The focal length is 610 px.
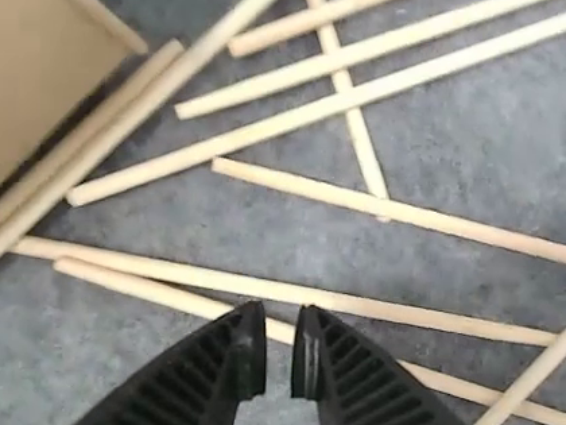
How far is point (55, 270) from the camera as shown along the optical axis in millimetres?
184

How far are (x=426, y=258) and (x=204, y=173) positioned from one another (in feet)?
0.250

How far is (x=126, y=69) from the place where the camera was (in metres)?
0.187

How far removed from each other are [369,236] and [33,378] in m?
0.111

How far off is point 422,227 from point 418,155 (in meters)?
0.023

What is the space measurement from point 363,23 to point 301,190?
0.057 metres

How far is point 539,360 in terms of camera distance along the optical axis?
195mm

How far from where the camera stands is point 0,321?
18.3 centimetres

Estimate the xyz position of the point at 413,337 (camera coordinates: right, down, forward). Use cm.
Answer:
(4.2, 4.1, 19.6)

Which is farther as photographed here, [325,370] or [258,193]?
[258,193]

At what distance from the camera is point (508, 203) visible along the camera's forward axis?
0.650 feet

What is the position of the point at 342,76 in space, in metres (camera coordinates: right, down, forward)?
(0.019, -0.042, 0.190)

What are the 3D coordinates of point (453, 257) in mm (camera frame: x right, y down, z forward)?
(56, 15, 197)

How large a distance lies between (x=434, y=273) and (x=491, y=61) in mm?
72

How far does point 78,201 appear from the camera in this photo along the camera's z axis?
0.602 ft

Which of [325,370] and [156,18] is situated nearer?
[325,370]

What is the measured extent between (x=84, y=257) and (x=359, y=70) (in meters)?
0.102

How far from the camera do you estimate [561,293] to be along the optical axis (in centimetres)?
20.1

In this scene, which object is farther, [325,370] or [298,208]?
[298,208]

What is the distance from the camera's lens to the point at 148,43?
186mm

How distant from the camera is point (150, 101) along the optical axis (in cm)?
18.5
